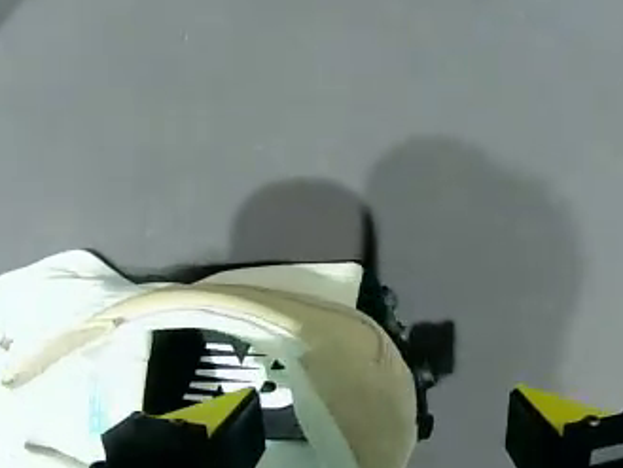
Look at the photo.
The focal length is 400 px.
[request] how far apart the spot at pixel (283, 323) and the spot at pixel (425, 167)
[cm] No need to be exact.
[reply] approximately 12 centimetres
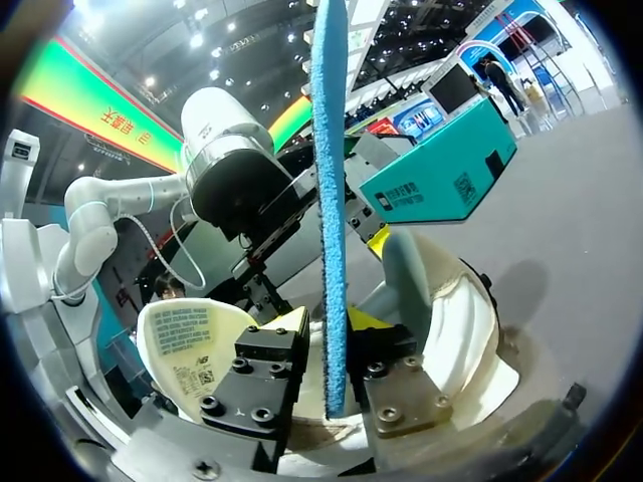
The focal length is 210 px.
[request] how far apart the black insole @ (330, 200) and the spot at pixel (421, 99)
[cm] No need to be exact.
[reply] approximately 846 centimetres
